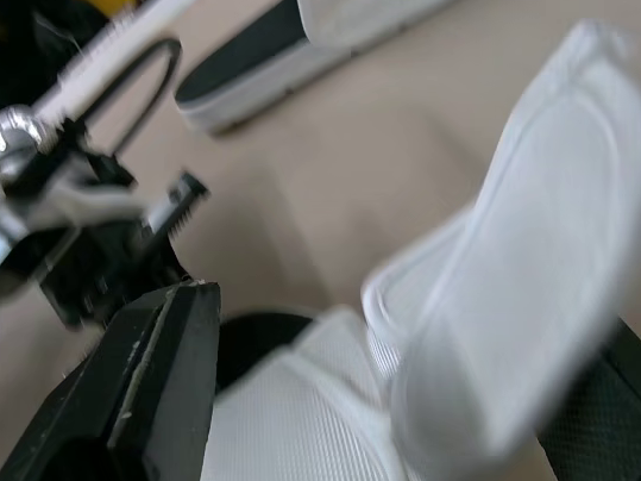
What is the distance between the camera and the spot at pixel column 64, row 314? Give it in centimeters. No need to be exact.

19

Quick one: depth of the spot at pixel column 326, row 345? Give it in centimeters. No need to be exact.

15

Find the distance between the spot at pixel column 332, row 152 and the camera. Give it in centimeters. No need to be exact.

27

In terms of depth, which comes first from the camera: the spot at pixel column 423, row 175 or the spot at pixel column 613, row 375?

spot at pixel column 613, row 375

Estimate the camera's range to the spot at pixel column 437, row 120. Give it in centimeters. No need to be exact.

24

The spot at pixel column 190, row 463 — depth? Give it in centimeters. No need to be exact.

7

